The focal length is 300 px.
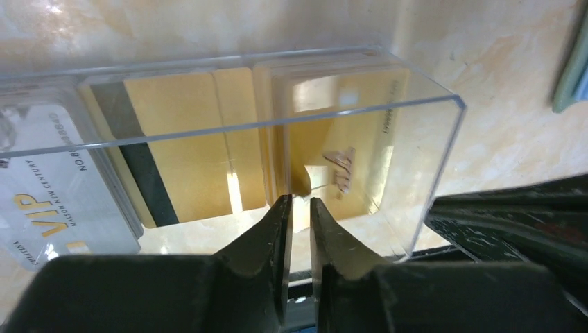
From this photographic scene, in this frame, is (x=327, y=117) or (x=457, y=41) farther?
(x=457, y=41)

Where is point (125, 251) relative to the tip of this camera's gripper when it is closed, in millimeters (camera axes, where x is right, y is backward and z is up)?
(-91, -7, -25)

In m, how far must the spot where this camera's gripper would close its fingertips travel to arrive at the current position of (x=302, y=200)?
0.003

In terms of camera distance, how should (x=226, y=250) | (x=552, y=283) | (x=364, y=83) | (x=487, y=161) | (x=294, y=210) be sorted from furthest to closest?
(x=487, y=161)
(x=294, y=210)
(x=364, y=83)
(x=226, y=250)
(x=552, y=283)

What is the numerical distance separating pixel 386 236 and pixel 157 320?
0.242 m

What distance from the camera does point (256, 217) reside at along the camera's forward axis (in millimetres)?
202

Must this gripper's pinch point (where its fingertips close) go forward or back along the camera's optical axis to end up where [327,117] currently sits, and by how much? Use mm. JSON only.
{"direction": "back", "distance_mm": 24}

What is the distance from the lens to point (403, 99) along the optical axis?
13.1 centimetres

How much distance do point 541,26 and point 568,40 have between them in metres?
0.025

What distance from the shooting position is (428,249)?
28.0 centimetres

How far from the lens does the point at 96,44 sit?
0.120 m

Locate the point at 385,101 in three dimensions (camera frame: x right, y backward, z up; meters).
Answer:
(0.038, -0.130, 0.028)

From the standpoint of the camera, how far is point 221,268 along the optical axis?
0.124 ft

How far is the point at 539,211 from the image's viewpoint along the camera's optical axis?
0.317ft

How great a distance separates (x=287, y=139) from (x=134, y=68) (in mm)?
73

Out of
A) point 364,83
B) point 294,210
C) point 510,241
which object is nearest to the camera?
point 510,241

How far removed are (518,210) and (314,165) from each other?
0.264ft

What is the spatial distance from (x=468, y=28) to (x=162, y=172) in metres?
0.171

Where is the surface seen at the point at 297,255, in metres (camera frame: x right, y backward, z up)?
(-0.001, -0.238, -0.071)

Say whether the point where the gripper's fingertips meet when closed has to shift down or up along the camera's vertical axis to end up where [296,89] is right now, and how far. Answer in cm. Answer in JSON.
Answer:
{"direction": "up", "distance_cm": 5.0}

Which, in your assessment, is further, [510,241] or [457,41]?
[457,41]

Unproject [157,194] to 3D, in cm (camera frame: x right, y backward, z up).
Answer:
(-7.4, -15.6, -1.5)

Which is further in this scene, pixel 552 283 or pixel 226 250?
pixel 226 250

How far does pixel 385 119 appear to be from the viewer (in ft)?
0.442

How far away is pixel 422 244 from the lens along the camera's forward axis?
10.66 inches

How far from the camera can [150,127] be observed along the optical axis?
0.136 m
